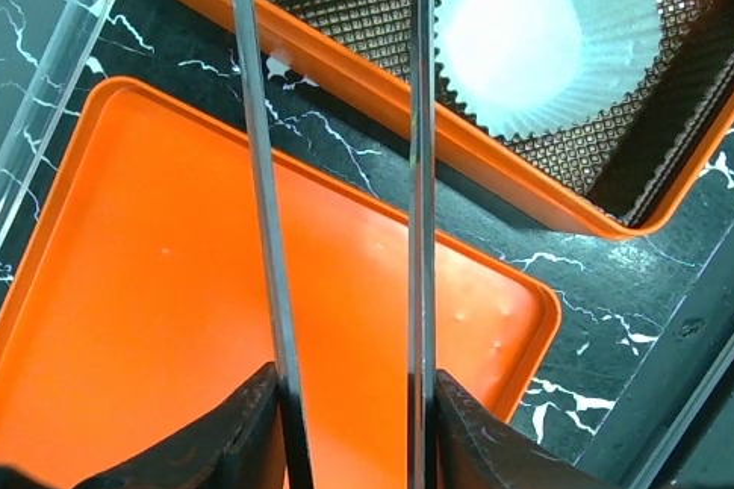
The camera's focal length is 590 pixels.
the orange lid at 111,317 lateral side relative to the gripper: left
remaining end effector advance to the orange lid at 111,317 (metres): 0.070
